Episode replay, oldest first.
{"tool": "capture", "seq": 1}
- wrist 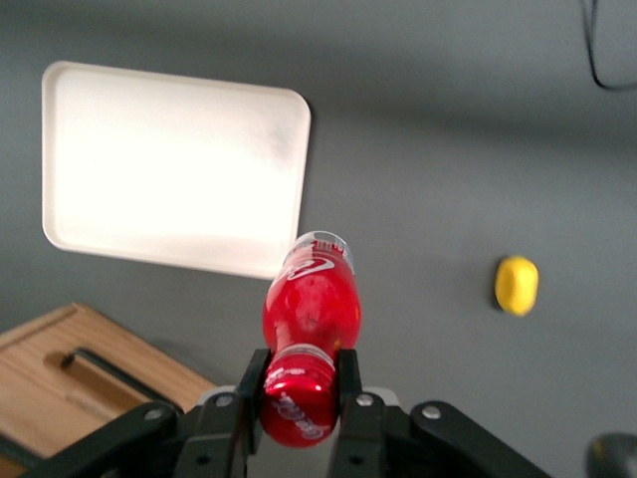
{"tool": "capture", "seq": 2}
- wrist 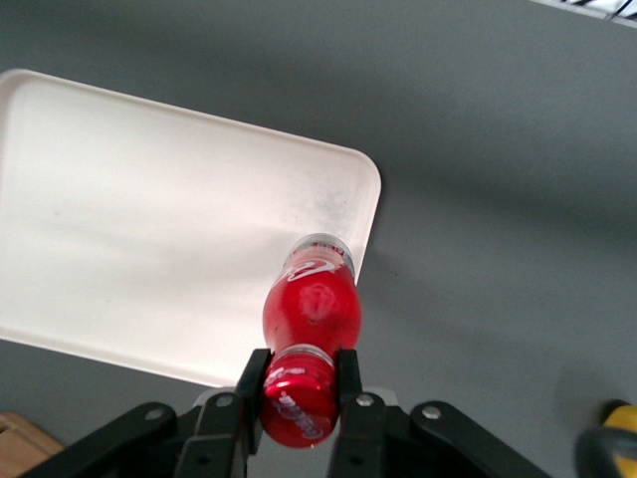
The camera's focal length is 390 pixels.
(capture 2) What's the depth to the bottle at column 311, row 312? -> 17.1 centimeters.
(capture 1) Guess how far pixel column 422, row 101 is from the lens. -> 53.3 centimeters.
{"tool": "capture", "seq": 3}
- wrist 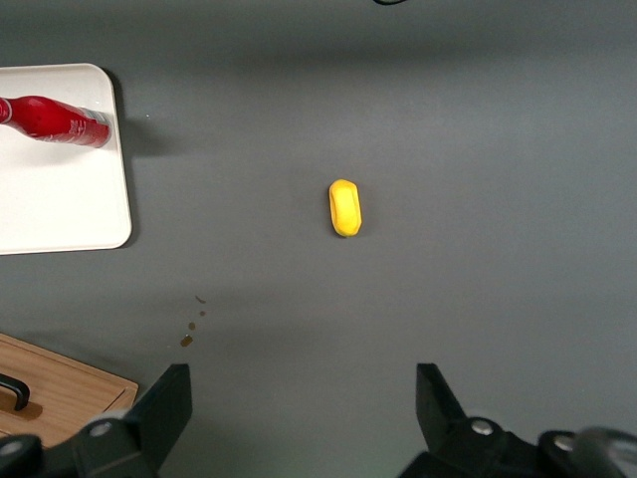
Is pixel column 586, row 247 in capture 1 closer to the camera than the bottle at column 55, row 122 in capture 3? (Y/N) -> N.
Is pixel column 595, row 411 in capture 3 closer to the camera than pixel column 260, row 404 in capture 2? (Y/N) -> N.
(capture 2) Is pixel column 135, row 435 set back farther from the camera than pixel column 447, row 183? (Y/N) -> N.
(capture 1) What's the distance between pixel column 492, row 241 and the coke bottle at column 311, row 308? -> 46.7 centimeters.
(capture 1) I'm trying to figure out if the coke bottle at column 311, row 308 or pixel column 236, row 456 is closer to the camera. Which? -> Pixel column 236, row 456.
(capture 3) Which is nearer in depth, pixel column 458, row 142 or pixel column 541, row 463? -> Pixel column 541, row 463.
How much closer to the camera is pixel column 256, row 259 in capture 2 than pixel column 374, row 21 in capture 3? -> 15.5 centimeters.
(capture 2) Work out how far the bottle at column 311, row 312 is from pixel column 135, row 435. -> 8.9 centimeters.
